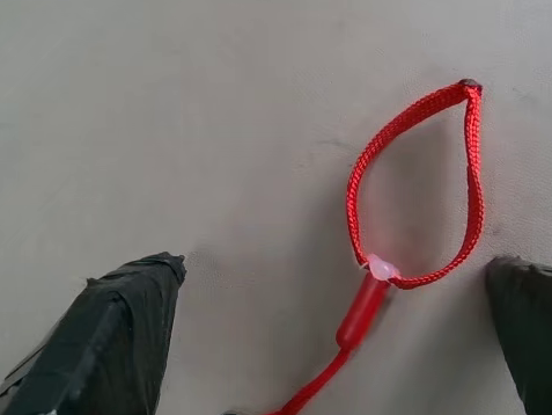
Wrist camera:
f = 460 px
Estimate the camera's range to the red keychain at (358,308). approximately 3.9 inches
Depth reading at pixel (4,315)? approximately 4.5 inches
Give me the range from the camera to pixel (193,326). approximately 4.2 inches
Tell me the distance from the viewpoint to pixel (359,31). approximately 4.7 inches
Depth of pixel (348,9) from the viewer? approximately 4.8 inches
